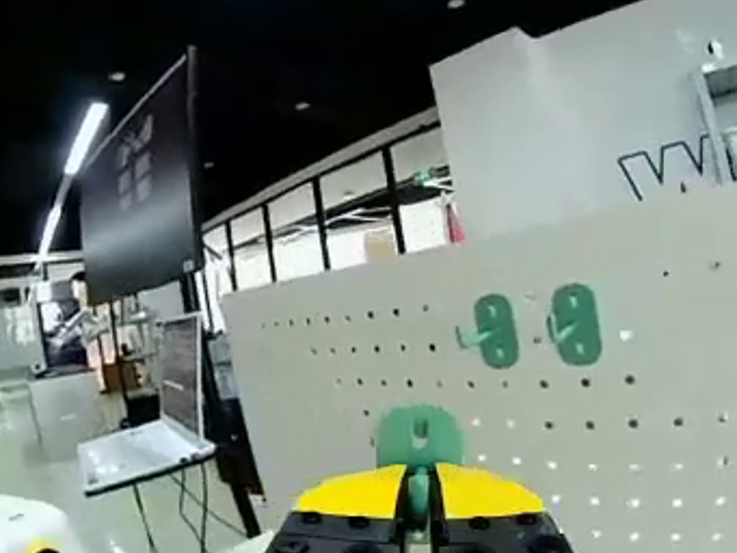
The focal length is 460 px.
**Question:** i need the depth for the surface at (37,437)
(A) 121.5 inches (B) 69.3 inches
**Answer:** (A) 121.5 inches

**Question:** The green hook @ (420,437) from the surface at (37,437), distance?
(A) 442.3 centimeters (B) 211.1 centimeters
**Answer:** (A) 442.3 centimeters

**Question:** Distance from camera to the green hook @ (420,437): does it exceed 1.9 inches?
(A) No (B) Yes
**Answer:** (B) Yes

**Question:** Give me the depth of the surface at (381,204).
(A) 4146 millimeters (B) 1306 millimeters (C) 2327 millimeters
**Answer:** (A) 4146 millimeters

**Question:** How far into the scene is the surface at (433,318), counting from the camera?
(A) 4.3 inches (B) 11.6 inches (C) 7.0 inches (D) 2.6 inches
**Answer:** (B) 11.6 inches

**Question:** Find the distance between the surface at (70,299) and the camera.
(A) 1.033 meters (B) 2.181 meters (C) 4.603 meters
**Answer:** (C) 4.603 meters

